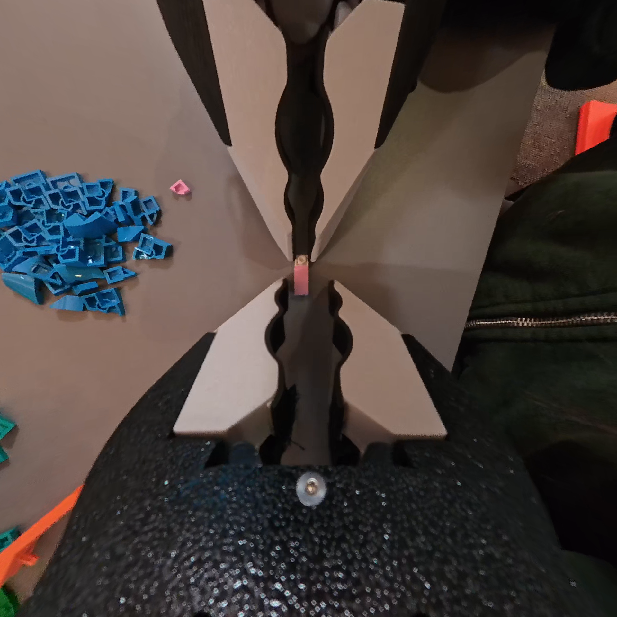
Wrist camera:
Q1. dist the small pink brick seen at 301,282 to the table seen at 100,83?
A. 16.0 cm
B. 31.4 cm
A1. A

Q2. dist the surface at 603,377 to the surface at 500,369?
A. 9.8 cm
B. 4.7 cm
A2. B

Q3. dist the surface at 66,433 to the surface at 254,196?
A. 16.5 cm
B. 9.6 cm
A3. A

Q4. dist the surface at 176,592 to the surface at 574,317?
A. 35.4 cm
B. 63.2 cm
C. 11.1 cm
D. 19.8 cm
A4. D

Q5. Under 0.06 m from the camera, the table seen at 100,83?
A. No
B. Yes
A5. A

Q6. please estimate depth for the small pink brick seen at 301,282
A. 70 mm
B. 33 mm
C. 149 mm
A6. C

